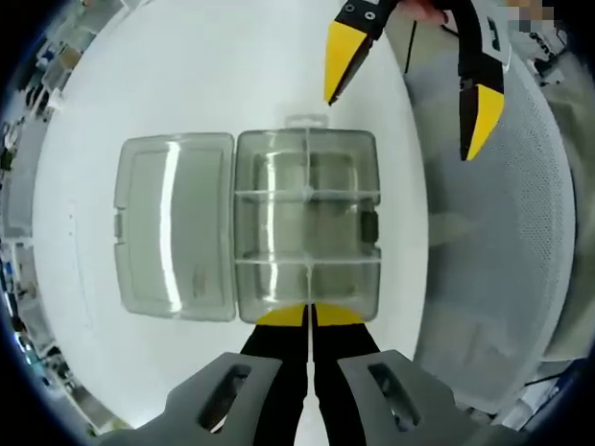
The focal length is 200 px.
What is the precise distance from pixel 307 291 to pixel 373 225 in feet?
0.307

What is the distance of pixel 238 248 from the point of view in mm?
160

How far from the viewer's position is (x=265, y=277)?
0.656ft

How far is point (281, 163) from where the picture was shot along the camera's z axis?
7.91 inches

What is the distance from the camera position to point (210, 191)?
16.5 cm

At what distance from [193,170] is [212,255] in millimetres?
77

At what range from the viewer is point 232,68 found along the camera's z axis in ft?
0.670

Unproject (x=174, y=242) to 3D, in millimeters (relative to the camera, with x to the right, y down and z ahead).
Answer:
(-109, 18, 157)

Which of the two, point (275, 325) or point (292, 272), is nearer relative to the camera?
point (275, 325)

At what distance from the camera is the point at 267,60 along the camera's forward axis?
0.204 meters

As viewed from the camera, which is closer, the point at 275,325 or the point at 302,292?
the point at 275,325

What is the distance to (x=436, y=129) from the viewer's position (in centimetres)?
19.8

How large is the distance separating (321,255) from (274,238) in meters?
0.049

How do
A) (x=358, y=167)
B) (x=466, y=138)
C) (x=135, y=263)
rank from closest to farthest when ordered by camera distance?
(x=466, y=138), (x=135, y=263), (x=358, y=167)

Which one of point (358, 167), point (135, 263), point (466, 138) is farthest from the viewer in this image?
point (358, 167)

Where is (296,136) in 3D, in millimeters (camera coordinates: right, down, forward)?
(-2, -74, 164)

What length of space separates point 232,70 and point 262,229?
0.214m

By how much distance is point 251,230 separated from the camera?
0.647 ft

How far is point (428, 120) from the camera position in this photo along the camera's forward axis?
0.660ft

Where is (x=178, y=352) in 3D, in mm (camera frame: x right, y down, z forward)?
(-166, 179, 203)

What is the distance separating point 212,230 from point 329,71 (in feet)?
0.487

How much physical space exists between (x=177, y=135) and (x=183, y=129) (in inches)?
2.97
